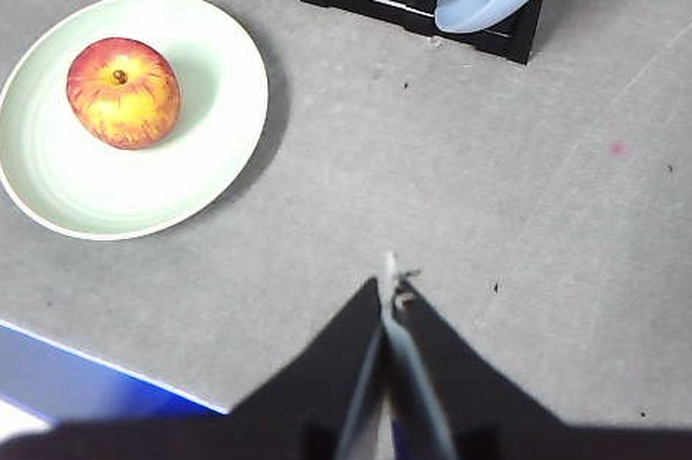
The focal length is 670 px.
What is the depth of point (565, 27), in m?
0.514
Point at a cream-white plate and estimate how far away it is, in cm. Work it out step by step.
Position in the image: (77, 186)
Endpoints: (0, 180), (257, 52)
Apparent span = √((257 - 0)² + (180 - 52)²) = 287 px
Real span ≈ 19.7 cm
Depth = focal length · real span / apparent span = 670 · 19.7 / 287 = 46.0 cm
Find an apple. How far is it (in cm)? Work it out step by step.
Position in the image: (121, 82)
Endpoints: (87, 129), (161, 56)
Apparent span = √((161 - 87)² + (129 - 56)²) = 104 px
Real span ≈ 6.8 cm
Depth = focal length · real span / apparent span = 670 · 6.8 / 104 = 43.8 cm
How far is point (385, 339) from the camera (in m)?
0.113
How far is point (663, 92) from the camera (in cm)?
48.7
